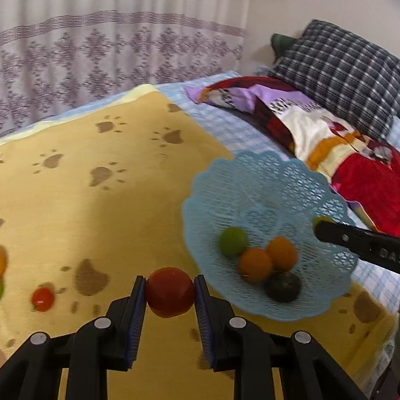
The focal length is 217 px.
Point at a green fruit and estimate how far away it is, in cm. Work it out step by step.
Pixel: (232, 241)
Endpoints: (220, 253), (244, 230)
Size in pixels = √((244 - 220)² + (253 - 230)²) = 33 px
Real size ≈ 3.6 cm
Distance from the camera = focal length × real size / size in pixels = 217 × 3.6 / 33 = 23.7 cm
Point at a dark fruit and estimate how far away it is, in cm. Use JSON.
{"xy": [281, 286], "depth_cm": 19.1}
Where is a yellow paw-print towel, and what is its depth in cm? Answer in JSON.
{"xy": [66, 204], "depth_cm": 27.6}
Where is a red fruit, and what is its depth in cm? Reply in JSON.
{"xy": [169, 291], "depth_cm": 11.0}
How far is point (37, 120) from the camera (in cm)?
62.6
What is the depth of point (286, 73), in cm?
49.4
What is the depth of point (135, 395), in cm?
14.7
